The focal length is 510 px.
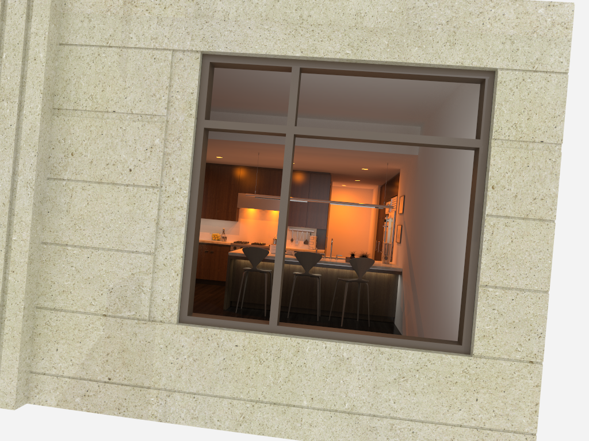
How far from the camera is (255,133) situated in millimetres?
4208

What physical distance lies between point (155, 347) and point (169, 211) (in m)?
1.10

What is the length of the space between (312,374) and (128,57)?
2936mm

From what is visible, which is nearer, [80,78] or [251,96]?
[80,78]

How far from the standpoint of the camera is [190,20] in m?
4.09

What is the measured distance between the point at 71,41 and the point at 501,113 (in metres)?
3.48

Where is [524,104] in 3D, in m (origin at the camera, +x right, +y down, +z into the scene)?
(1.73, -0.87, 3.84)

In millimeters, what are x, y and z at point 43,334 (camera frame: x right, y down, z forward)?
(-2067, 940, 4199)

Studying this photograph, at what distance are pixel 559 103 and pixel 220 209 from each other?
8098 millimetres

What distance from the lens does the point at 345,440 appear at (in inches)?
155

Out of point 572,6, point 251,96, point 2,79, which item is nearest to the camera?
point 572,6

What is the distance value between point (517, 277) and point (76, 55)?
154 inches

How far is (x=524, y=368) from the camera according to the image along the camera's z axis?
3829 millimetres

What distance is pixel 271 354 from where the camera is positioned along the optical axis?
3.99 m

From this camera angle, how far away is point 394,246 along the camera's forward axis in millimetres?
8942

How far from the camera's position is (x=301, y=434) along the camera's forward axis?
3963 millimetres

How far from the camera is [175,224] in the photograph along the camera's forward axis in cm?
411

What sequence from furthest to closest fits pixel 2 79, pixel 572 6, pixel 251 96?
pixel 251 96
pixel 2 79
pixel 572 6

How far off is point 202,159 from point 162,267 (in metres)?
0.94

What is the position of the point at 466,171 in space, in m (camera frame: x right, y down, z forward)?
(1.53, -0.44, 4.55)

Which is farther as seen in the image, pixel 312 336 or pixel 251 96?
pixel 251 96

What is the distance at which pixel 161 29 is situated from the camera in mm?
4111

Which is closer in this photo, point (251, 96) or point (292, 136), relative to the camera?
point (292, 136)
